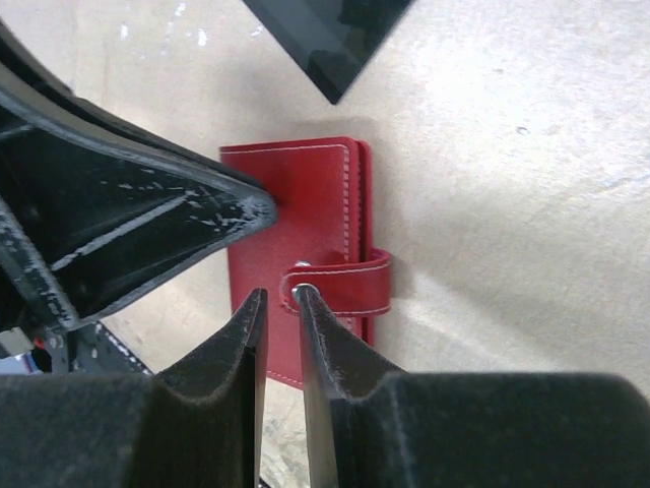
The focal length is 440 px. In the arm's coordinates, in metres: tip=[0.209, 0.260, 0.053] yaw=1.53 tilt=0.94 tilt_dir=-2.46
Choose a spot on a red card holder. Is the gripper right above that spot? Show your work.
Red card holder: at (313, 249)
Spot straight below the gripper: (318, 282)
Gap right in the picture ~ -0.009 m
Gap up in the picture ~ 0.010 m
Picture right, in the arm's axes = (cos(yaw), sin(yaw)) = (cos(1.53), sin(1.53)) = (0.041, 0.999)
Picture up, in the arm's axes = (-sin(yaw), cos(yaw)) = (-0.999, 0.041)
Move = gap right * picture right + gap up * picture up = -0.009 * (0.041, 0.999) + 0.010 * (-0.999, 0.041) = (-0.010, -0.009) m
Goal = tip + move = (0.209, 0.260) + (-0.010, -0.009) = (0.199, 0.251) m
Length of the move = sqrt((-0.010)**2 + (-0.009)**2) = 0.013 m
Lined up (within 0.02 m)? 0.013 < 0.02, so yes
